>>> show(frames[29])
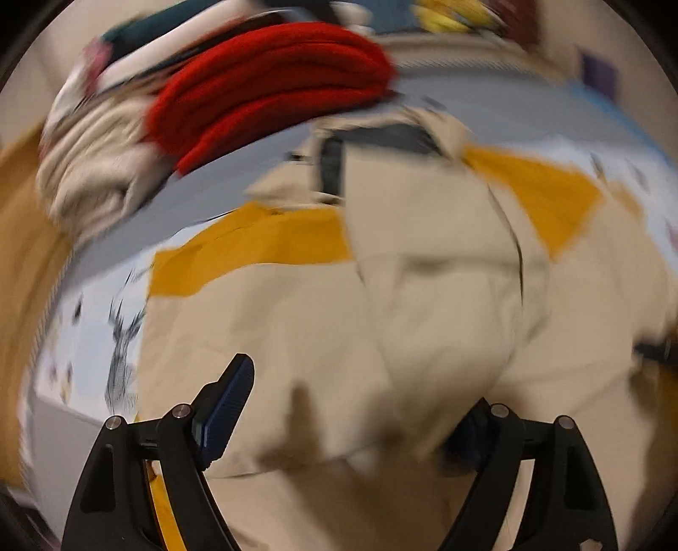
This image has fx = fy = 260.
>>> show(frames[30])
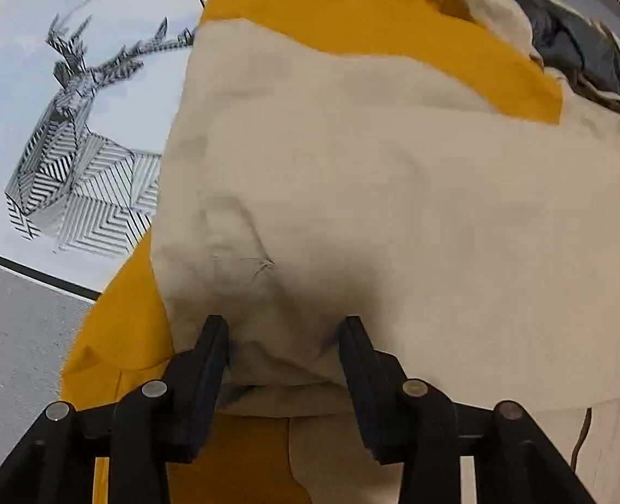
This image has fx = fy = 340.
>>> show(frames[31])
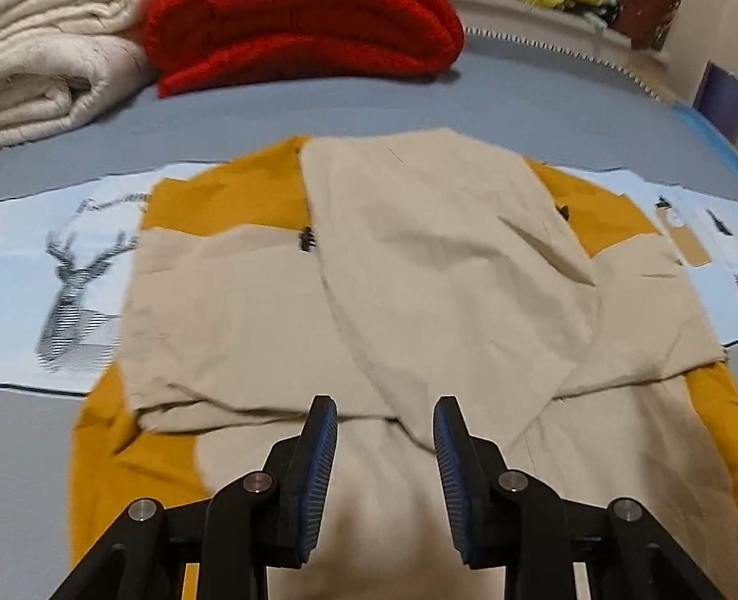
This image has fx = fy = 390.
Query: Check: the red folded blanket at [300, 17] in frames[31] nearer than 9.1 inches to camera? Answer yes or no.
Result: No
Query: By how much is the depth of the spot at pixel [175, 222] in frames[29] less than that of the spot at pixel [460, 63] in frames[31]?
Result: 13.9 inches
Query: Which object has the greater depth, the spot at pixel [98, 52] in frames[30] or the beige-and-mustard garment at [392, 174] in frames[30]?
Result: The spot at pixel [98, 52] in frames[30]
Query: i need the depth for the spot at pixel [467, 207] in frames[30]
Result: Approximately 5.3 inches
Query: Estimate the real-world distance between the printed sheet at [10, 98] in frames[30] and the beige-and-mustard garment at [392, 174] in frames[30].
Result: Approximately 10.7 inches
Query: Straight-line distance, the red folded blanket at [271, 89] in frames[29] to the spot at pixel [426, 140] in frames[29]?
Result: Approximately 15.6 inches
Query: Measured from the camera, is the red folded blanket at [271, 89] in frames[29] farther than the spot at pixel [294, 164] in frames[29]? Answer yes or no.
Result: Yes
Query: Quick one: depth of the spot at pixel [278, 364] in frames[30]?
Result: Approximately 4.6 inches
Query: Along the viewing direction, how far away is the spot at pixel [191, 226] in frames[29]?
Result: Approximately 14.2 inches
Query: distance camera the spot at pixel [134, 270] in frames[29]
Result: Approximately 13.7 inches
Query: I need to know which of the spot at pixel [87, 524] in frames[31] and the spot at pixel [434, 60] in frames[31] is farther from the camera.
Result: The spot at pixel [434, 60] in frames[31]
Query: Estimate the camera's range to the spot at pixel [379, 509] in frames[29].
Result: Approximately 4.2 inches
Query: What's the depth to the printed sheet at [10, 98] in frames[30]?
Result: Approximately 6.1 inches
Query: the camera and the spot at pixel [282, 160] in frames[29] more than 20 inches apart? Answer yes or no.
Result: No
